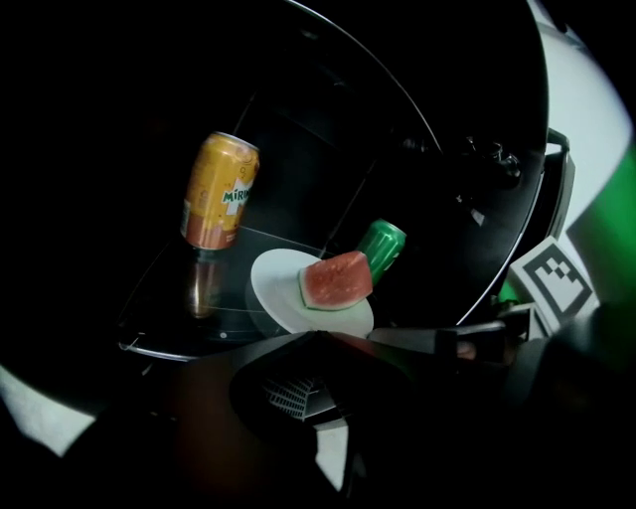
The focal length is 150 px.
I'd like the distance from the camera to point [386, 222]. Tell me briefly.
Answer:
Looking through the camera, point [386, 222] is about 22.1 cm away.
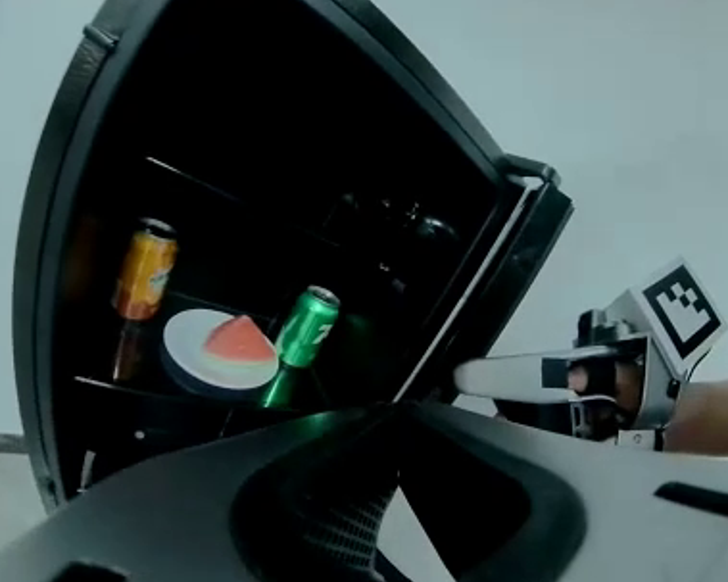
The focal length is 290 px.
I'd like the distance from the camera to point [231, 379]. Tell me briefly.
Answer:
Looking through the camera, point [231, 379] is about 35.5 cm away.
